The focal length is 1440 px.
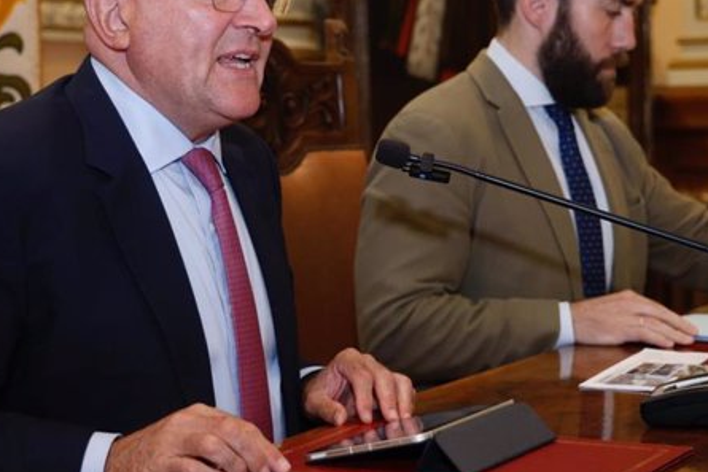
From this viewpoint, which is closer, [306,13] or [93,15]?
[93,15]

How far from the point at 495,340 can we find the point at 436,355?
12cm

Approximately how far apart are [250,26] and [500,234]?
37.9 inches

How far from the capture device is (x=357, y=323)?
2856mm

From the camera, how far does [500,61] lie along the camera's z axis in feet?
10.4

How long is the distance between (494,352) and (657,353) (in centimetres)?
36

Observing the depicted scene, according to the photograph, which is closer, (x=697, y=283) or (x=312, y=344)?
(x=312, y=344)

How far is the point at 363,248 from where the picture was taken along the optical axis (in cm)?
281

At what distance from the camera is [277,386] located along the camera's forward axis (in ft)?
7.08

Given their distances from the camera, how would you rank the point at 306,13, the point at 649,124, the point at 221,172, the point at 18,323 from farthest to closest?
the point at 649,124, the point at 306,13, the point at 221,172, the point at 18,323

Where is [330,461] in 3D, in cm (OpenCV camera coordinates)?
(-3, 25, 160)

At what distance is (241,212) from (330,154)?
2.63 feet

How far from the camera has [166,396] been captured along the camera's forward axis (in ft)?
6.29

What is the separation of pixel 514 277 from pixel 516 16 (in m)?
0.68

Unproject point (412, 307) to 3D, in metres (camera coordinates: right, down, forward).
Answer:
(0.11, 0.13, 2.70)

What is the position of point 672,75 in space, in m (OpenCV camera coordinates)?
(1.31, -0.66, 5.87)

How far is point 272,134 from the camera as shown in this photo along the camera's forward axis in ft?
9.58

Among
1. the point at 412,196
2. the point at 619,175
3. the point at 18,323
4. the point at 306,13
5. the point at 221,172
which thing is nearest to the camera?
the point at 18,323

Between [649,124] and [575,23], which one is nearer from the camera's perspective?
[575,23]

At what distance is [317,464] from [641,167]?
2.02 m

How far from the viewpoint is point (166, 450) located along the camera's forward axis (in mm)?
1525

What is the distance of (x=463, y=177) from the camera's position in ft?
9.35

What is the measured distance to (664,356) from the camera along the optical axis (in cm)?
231
